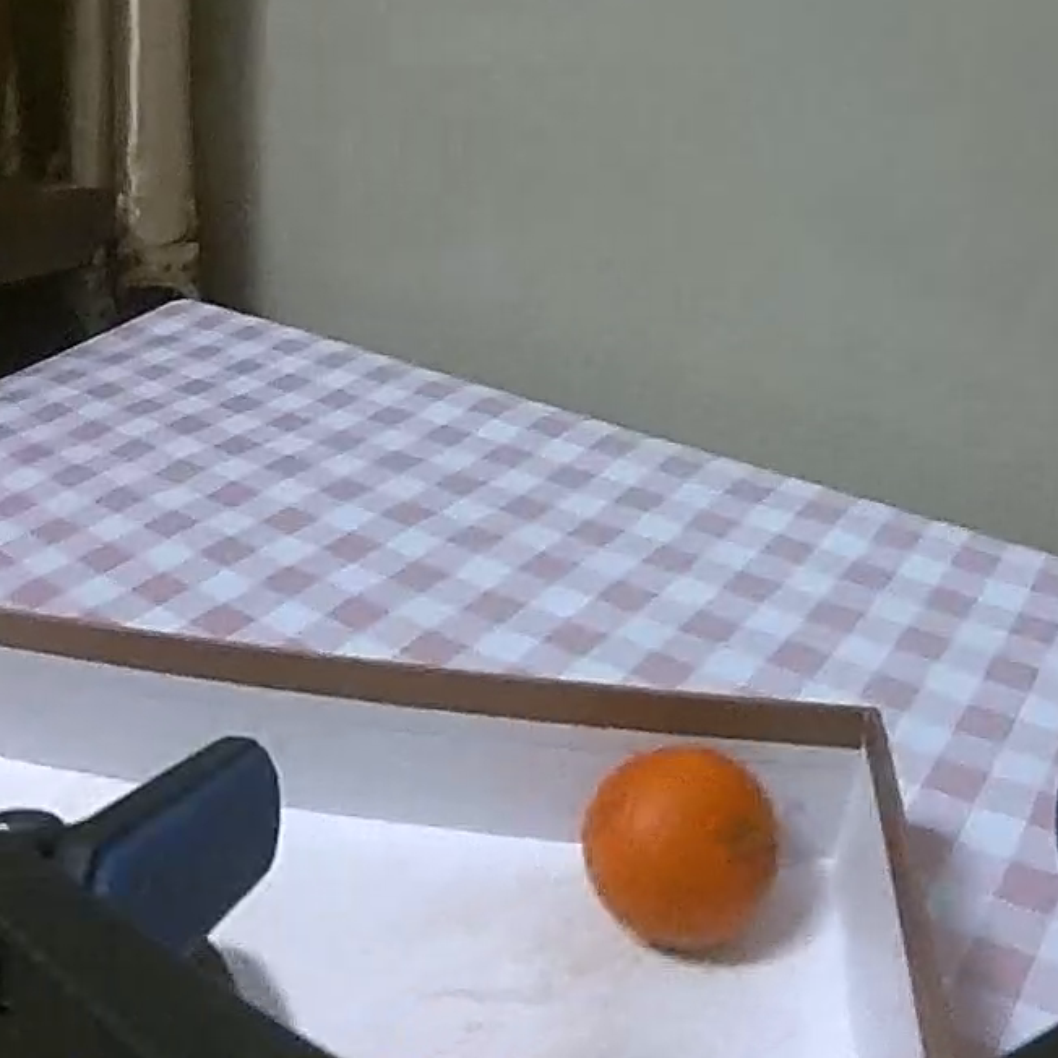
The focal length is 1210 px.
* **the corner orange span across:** 4 centimetres
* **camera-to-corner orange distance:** 23 centimetres
